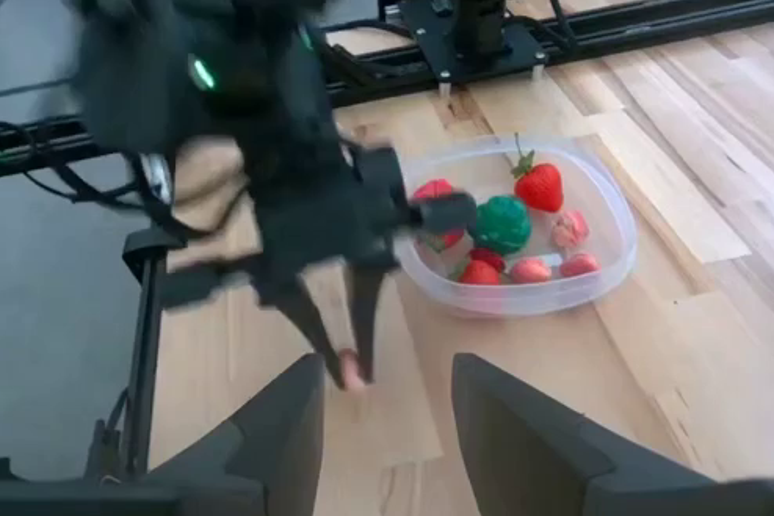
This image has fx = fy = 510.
How much reach is still needed along the approach axis to get level with the strawberry at pixel (481, 273)?
A. 53.0 cm B. 25.5 cm

B.

In the left-right direction, how far is the strawberry at pixel (481, 273) from the fingers?
A. right: 8.9 cm B. left: 8.9 cm

A.

